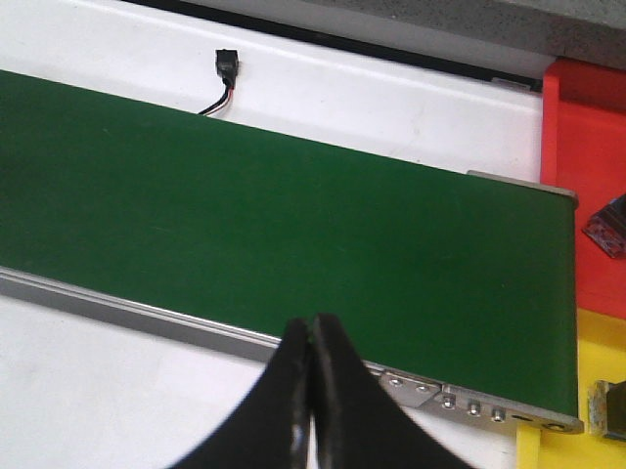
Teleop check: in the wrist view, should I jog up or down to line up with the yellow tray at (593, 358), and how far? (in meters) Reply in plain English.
It's 0.145 meters down.
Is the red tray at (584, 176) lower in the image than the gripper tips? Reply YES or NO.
NO.
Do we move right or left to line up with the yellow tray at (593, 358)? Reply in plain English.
Easy: right.
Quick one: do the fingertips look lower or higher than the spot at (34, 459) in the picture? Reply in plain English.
In the picture, the fingertips appear higher than the spot at (34, 459).
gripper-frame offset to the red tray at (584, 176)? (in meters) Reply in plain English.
Go 0.238 meters right, 0.041 meters down and 0.322 meters forward.
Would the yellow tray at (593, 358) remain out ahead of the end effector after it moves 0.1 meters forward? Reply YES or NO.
YES
